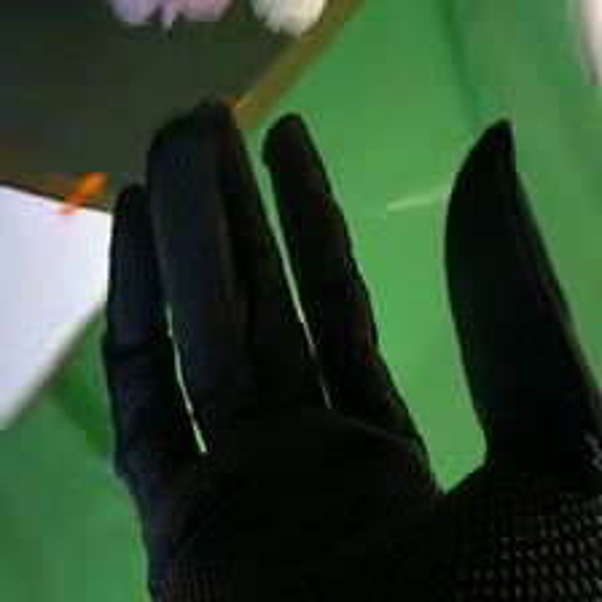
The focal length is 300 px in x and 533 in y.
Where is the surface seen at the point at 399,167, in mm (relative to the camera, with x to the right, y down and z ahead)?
(209, -161, 665)

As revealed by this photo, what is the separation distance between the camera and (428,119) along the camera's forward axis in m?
0.67

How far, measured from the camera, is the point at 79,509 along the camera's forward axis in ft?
2.14

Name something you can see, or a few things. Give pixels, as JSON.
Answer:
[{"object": "pink bloom", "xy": [194, 9]}, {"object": "white bloom", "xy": [288, 12]}]

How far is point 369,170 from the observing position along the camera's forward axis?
66.2 cm

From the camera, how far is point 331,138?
0.66 m

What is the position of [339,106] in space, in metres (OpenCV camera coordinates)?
(0.077, -0.232, 0.651)

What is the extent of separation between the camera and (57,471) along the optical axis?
64.3 cm

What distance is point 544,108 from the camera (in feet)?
2.14

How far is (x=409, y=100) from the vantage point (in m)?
0.66

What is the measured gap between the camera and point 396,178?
666 mm

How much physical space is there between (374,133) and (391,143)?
0.04 meters
